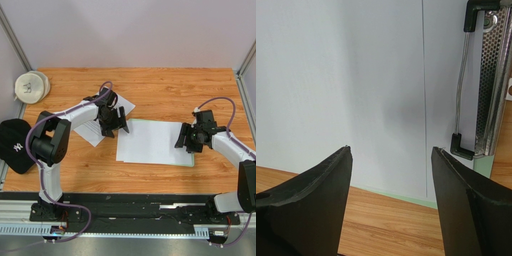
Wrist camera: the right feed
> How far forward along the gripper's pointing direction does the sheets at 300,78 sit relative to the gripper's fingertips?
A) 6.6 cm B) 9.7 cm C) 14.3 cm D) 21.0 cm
A) 6.6 cm
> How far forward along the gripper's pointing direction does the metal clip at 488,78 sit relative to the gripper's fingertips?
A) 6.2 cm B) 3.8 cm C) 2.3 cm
C) 2.3 cm
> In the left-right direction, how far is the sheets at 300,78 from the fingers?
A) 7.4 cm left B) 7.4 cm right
A) 7.4 cm left
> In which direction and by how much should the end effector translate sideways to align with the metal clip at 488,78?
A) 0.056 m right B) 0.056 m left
A) 0.056 m right
